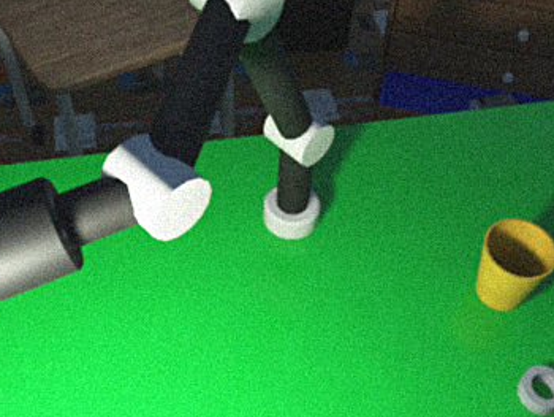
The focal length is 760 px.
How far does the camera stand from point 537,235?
908 millimetres

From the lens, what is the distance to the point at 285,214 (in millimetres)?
971

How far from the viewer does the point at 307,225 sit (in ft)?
3.20

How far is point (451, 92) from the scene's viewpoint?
2205 millimetres

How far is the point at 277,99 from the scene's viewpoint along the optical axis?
30.34 inches

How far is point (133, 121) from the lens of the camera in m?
2.09

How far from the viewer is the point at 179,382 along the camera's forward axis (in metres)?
0.86

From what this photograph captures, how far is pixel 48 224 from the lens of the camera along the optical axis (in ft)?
1.75

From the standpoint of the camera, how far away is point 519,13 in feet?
6.00
